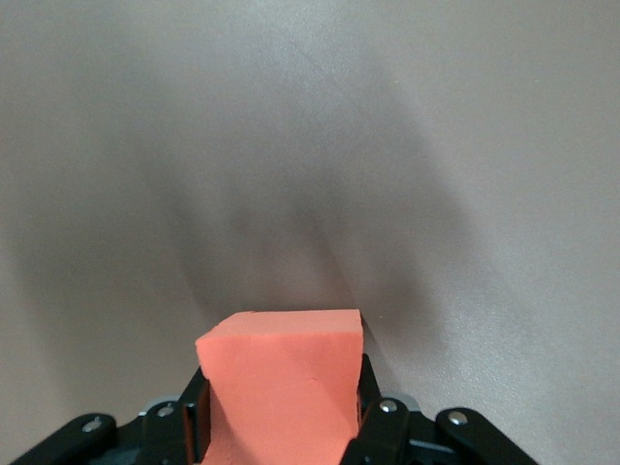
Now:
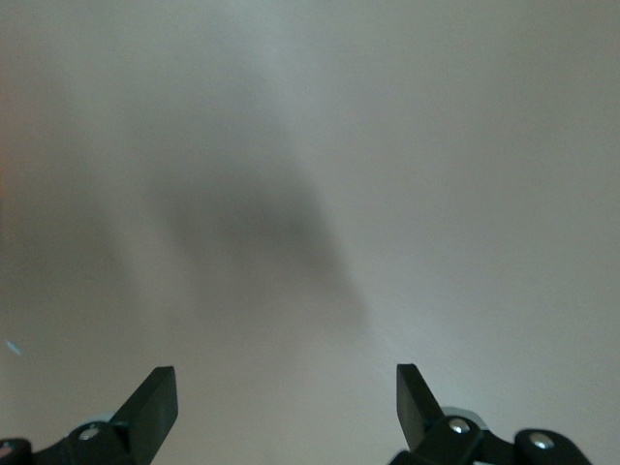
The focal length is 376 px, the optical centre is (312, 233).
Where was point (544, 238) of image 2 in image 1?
[384, 119]
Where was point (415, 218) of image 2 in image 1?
[198, 115]
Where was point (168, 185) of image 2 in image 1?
out of view
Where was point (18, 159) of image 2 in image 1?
out of view
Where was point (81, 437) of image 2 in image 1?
on the gripper
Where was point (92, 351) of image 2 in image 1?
out of view
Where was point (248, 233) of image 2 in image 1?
[5, 165]
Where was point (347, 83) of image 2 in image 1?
out of view
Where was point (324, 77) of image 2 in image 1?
out of view
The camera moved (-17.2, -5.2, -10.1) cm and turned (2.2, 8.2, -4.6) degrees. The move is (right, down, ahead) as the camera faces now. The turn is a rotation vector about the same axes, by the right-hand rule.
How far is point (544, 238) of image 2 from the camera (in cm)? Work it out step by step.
Match in image 1: (384, 119)
Lens distortion: small
With the camera's turn undone = (384, 119) rotated by (-2.2, -8.2, 4.6) degrees = (337, 140)
Shift in x = 337 - 544 = -207 px
Pixels from centre = 337 - 312 = 25 px
Depth = (focal length * move right - pixels from centre * move ahead) / shift = (376 * (-17.2) - 25 * (-10.1)) / (-207) = (-6467.2 - (-252.5)) / (-207) = -6214.7 / (-207) = 30.0 cm
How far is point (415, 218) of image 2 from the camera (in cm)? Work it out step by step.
Match in image 1: (198, 115)
Lens distortion: small
With the camera's turn undone = (198, 115) rotated by (-2.2, -8.2, 4.6) degrees = (148, 113)
Shift in x = 148 - 415 = -267 px
Pixels from centre = 148 - 312 = -164 px
Depth = (focal length * move right - pixels from centre * move ahead) / shift = (376 * (-17.2) - (-164) * (-10.1)) / (-267) = (-6467.2 - 1656.4) / (-267) = -8123.6 / (-267) = 30.4 cm
